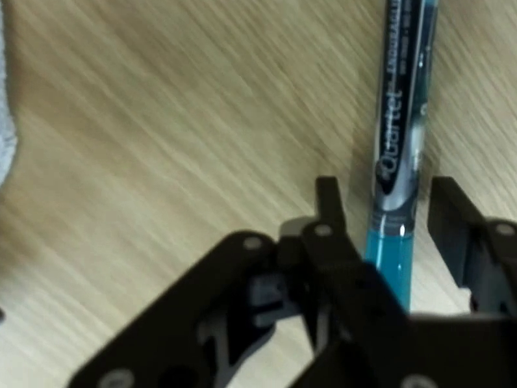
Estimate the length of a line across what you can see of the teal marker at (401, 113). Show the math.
Real size ~ 1.5 cm
Edges: (379, 111), (426, 116)
Size in pixels = sqrt((426 - 379)**2 + (116 - 111)**2) = 47 px
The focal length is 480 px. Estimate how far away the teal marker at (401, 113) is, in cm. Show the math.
Distance from the camera = focal length * real size / size in pixels = 480 * 1.5 / 47 = 15.3 cm
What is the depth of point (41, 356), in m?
0.198
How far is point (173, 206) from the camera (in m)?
0.172
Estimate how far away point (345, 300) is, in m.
0.091
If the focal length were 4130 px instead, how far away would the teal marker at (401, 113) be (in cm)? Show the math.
Distance from the camera = focal length * real size / size in pixels = 4130 * 1.5 / 47 = 131.8 cm
